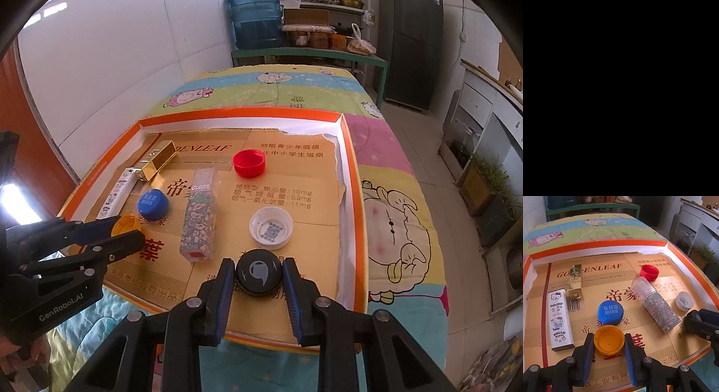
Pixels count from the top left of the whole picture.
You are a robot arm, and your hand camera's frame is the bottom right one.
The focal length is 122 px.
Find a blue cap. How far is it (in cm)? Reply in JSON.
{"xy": [610, 312], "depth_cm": 13.4}
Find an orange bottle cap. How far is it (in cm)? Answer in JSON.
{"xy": [609, 342], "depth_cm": 12.0}
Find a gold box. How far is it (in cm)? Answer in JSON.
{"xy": [575, 282], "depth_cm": 15.0}
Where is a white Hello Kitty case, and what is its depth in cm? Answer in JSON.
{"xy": [560, 320], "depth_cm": 12.6}
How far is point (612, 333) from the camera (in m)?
0.123
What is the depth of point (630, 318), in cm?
14.7
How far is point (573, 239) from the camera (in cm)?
27.9
